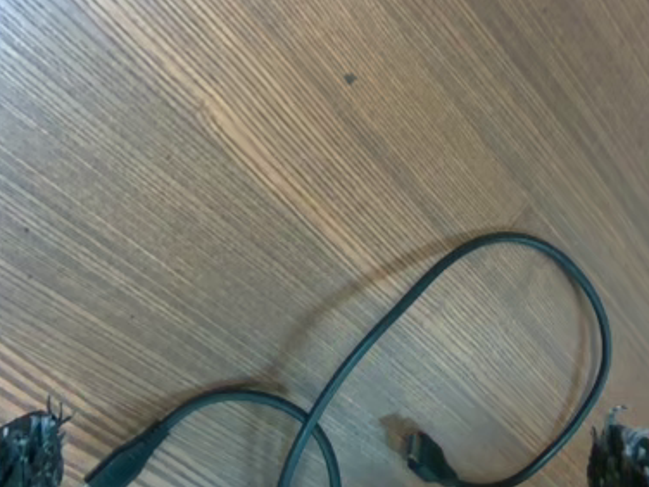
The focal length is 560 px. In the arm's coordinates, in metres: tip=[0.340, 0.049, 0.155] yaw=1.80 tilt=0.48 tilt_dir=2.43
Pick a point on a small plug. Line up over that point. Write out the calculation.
Small plug: at (427, 461)
Where the gripper would land: (185, 260)
Offset right in the image ≈ 0.133 m
Offset up in the image ≈ -0.129 m
Image right, in the arm's axes = (cos(yaw), sin(yaw)) = (cos(1.80), sin(1.80)) = (-0.227, 0.974)
Image up, in the arm's axes = (-sin(yaw), cos(yaw)) = (-0.974, -0.227)
Move = offset right · image right + offset up · image up = 0.133 · (-0.227, 0.974) + (-0.129) · (-0.974, -0.227) = (0.095, 0.159) m
Target = tip + move = (0.340, 0.049) + (0.095, 0.159) = (0.435, 0.208) m
Distance to move = √(0.095² + 0.159²) = 0.185 m
Lined up before moving (within 0.02 m)? 0.185 ≥ 0.02, so no
